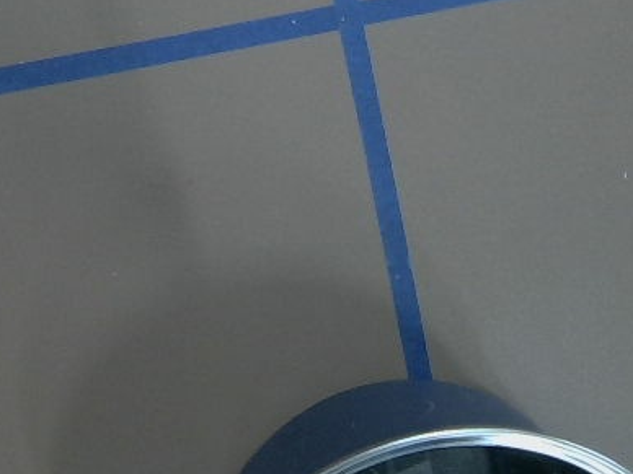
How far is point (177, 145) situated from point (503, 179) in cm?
13.5

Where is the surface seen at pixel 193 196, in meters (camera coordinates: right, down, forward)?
(-0.049, -0.016, 0.302)

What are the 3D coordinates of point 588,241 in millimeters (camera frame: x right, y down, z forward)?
(115, 2, 321)

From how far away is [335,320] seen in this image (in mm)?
312

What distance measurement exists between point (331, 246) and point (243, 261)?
3.6 cm

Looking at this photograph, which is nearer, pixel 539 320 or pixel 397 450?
pixel 397 450

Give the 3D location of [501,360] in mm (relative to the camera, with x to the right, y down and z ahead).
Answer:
(78, 52, 321)

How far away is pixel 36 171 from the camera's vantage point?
0.296 m

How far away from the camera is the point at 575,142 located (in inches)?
12.44

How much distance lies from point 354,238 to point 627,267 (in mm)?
119

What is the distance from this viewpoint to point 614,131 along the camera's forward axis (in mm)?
317

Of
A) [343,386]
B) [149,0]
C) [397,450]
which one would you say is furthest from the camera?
[343,386]

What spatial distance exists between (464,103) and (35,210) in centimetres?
17.7

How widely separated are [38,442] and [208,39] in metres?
0.173

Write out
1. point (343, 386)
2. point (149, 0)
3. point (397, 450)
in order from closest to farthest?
point (397, 450) < point (149, 0) < point (343, 386)

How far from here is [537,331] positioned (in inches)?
12.67

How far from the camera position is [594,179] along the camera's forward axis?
31.8 cm

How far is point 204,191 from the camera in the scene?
0.303m

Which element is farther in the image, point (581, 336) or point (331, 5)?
point (581, 336)

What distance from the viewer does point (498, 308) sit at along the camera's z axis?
319 mm

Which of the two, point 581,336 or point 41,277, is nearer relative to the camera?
point 41,277

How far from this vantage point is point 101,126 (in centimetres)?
29.6

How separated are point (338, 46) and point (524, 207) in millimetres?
103
